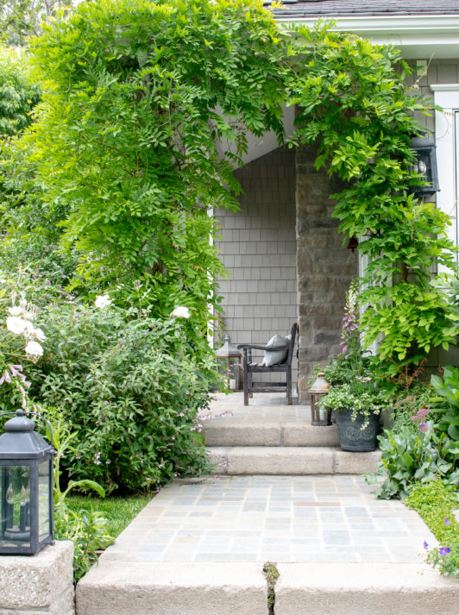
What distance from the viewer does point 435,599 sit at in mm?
2980

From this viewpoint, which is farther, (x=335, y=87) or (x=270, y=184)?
(x=270, y=184)

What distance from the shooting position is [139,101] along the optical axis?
194 inches

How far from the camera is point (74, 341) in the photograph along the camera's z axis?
4281 mm

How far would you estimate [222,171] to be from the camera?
5.10m

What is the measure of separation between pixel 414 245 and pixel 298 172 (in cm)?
199

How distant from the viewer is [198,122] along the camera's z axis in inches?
186

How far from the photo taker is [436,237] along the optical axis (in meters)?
5.00

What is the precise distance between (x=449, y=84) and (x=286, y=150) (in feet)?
10.4

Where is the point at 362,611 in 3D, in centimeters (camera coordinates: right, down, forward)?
(57, 129, 299)

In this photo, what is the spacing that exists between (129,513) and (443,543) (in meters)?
1.75

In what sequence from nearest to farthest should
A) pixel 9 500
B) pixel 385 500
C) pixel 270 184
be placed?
pixel 9 500 < pixel 385 500 < pixel 270 184

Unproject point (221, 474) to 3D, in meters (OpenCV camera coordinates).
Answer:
(-0.05, 1.17, 4.93)

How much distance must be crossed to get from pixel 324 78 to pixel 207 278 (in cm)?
165

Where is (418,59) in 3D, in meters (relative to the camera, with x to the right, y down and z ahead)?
(1.48, -1.94, 5.21)

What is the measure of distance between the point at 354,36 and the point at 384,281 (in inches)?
69.3

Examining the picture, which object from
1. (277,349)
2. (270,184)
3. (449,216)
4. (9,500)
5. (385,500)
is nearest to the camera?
(9,500)

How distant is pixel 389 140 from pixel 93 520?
10.2ft

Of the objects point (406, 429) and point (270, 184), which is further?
point (270, 184)

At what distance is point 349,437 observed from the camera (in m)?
4.89

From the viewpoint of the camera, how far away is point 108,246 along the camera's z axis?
16.1 feet

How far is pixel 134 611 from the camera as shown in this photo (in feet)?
10.1

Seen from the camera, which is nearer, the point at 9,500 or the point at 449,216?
the point at 9,500
